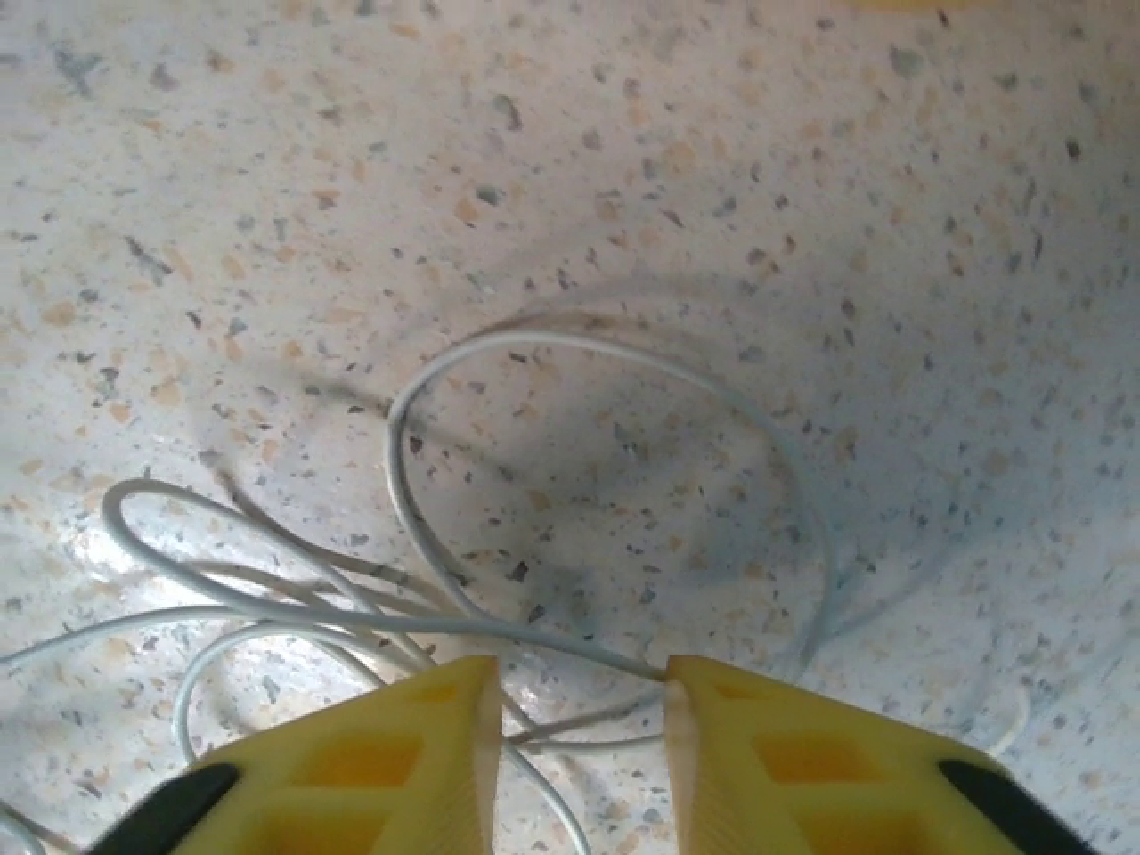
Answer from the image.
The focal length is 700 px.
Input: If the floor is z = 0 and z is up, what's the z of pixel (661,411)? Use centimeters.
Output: Its height is 0.0 centimeters.
